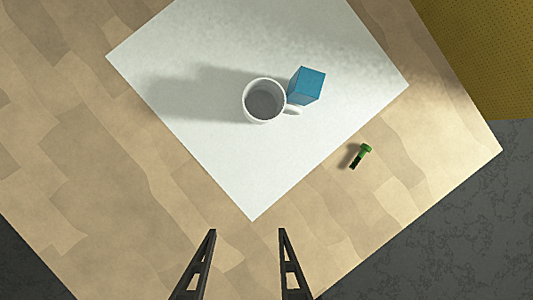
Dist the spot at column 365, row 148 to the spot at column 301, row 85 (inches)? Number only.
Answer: 8
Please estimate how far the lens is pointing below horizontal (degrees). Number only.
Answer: 84
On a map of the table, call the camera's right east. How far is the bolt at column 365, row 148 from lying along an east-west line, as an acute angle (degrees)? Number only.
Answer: 54
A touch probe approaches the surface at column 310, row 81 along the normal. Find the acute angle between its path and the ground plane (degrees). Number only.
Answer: 90
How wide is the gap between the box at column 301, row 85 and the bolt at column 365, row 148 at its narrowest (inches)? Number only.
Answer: 5
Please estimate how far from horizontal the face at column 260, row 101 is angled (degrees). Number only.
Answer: 0
